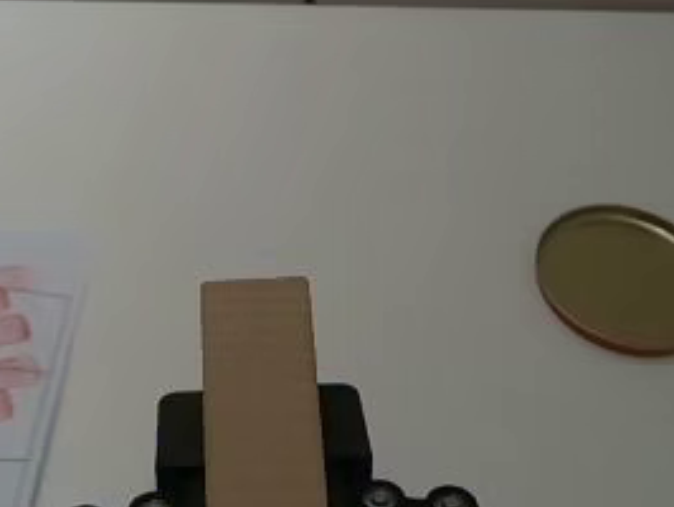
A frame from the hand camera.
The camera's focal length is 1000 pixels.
Prompt: For this image, determine the depth of the point at <155, 117>.
Response: The camera is 43.1 cm from the point at <155, 117>.

Prompt: Between the point at <39, 386> and the point at <168, 191>, which is at greater depth?
Response: The more distant is the point at <168, 191>.

Prompt: Pick the nearer of the point at <394, 280> and the point at <247, 34>.
Response: The point at <394, 280>, it seems.

Prompt: Compute the depth of the point at <34, 79> in camera coordinates.
Response: Somewhere near 43.6 cm.

Prompt: How much distance separates the camera from the point at <41, 41>?
Response: Its depth is about 45.0 cm.

Prompt: How far is the point at <394, 280> from the point at <155, 117>?
Response: About 12.7 cm, straight-line.

Prompt: What's the as-the-crow-flies distance from the point at <247, 34> to the point at <41, 41>?
Response: That's roughly 9.7 cm.

